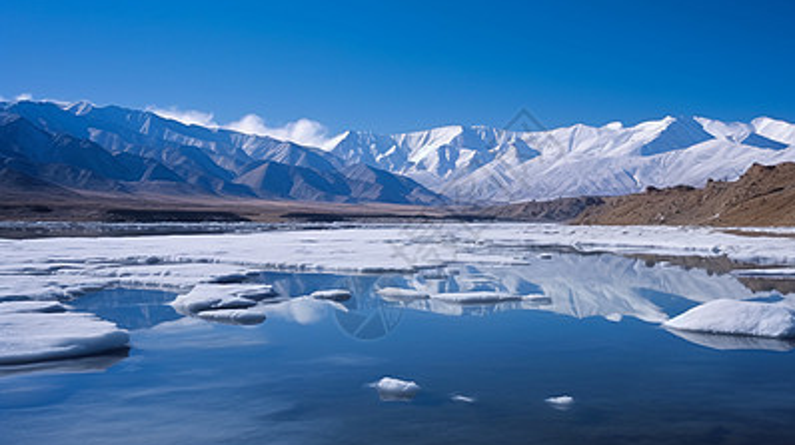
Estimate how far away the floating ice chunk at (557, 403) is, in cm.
827.3
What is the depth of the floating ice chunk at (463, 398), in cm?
857.0
